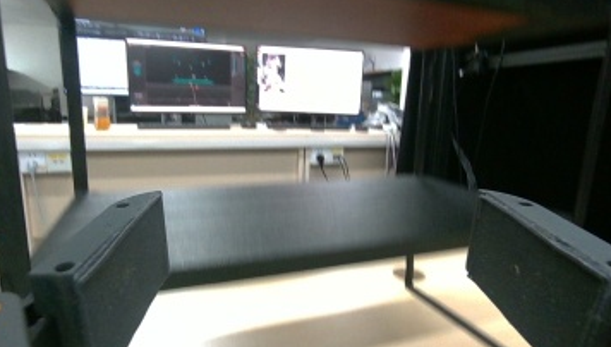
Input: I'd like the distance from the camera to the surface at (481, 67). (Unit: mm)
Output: 1273 mm
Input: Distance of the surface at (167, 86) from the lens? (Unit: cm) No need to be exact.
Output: 164 cm
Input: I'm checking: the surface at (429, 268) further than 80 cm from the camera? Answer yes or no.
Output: no
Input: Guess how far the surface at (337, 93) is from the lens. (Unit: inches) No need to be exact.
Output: 74 in
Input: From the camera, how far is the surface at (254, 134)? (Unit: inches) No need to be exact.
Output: 56 in
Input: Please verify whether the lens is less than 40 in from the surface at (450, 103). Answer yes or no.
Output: no
